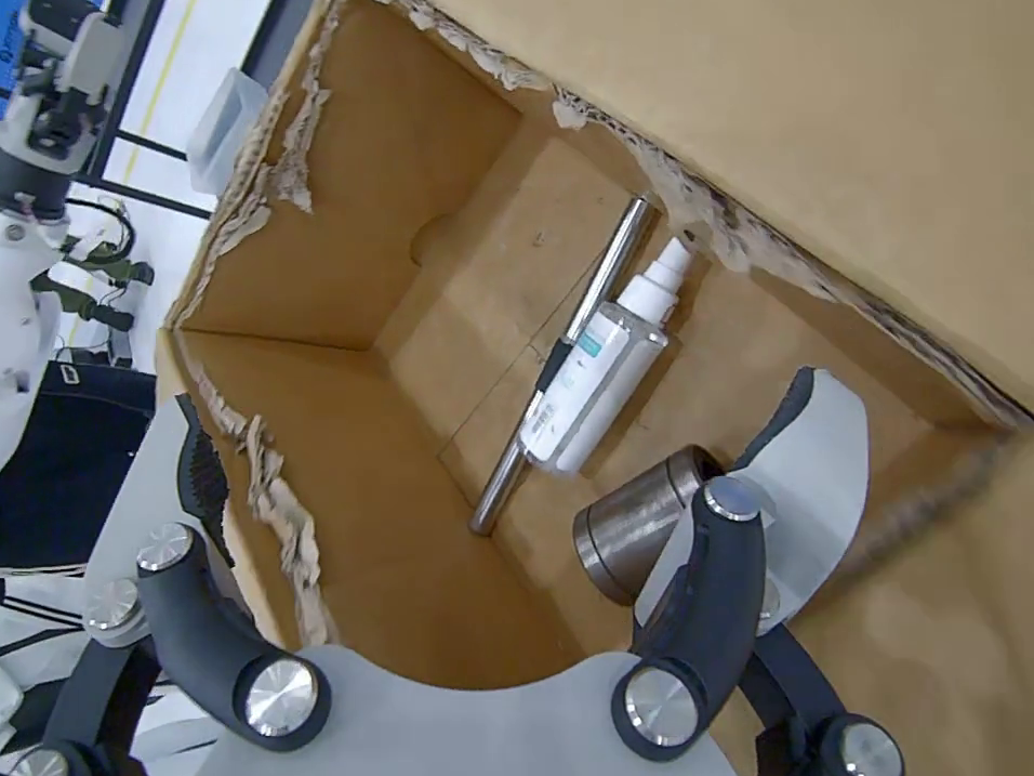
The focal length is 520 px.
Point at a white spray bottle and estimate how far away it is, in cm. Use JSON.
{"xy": [622, 338], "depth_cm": 26.3}
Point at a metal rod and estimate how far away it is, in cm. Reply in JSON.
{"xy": [636, 214], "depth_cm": 29.0}
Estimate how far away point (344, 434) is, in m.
0.326
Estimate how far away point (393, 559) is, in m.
0.271
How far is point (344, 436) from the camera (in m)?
0.324
